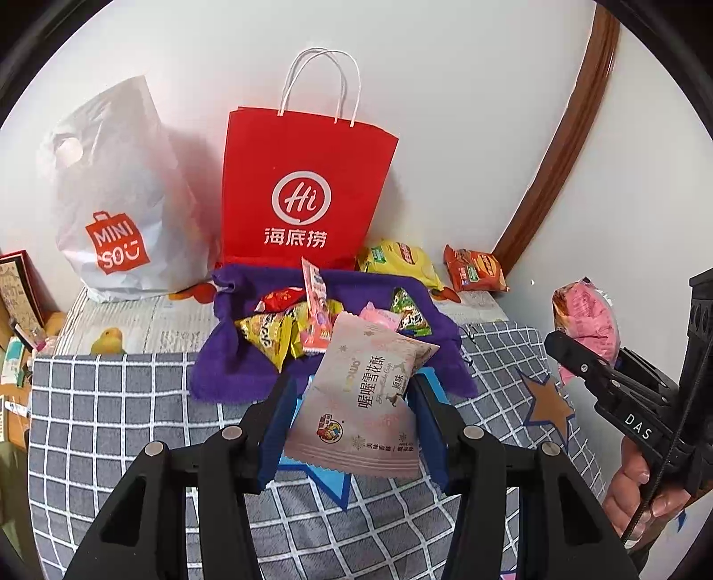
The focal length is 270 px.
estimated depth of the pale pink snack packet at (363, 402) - 10.7 centimetres
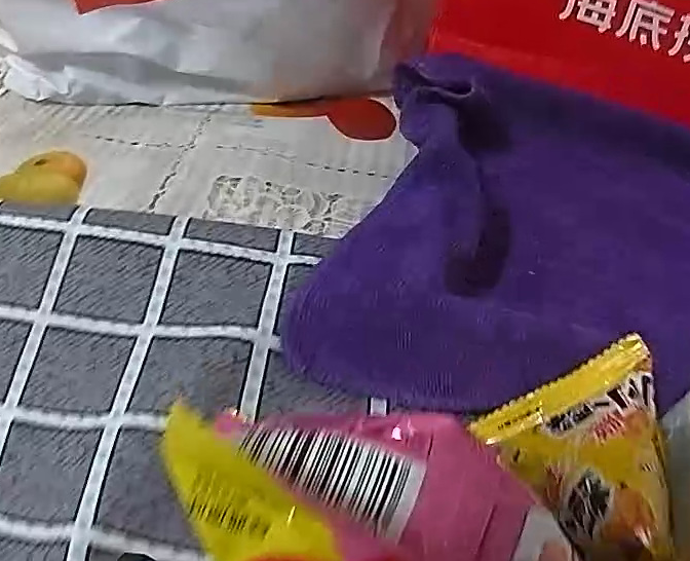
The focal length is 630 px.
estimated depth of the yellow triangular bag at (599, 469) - 14.0 centimetres
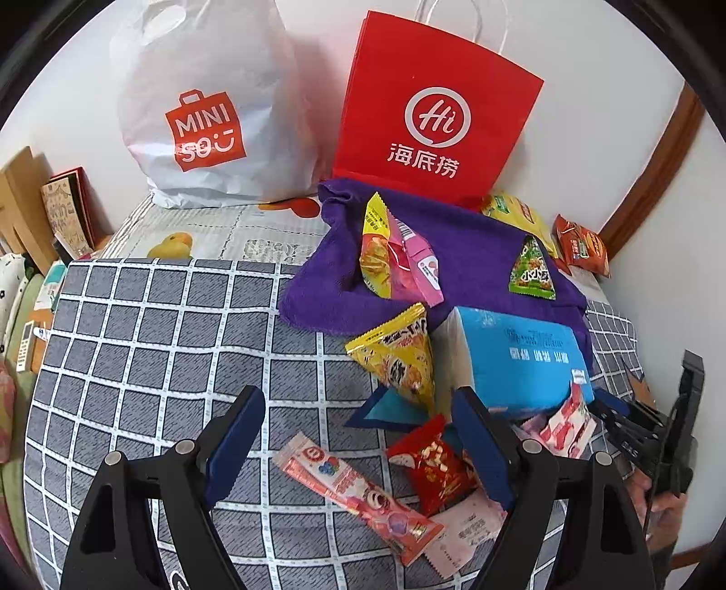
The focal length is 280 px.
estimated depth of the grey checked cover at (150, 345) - 18.8 centimetres
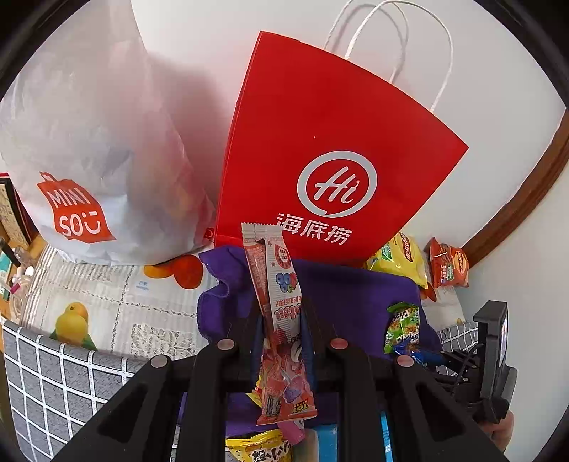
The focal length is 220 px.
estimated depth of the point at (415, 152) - 17.0 centimetres
